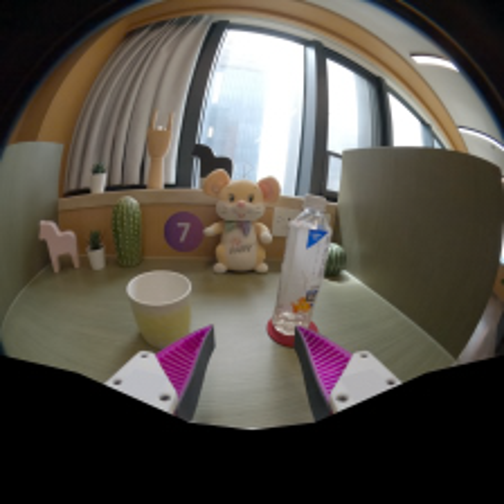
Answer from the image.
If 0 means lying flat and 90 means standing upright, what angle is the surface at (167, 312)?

86°

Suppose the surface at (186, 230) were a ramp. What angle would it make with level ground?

90°

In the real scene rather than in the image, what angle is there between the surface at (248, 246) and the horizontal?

75°

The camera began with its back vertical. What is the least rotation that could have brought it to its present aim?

19°

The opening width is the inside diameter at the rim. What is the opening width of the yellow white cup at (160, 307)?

87 millimeters

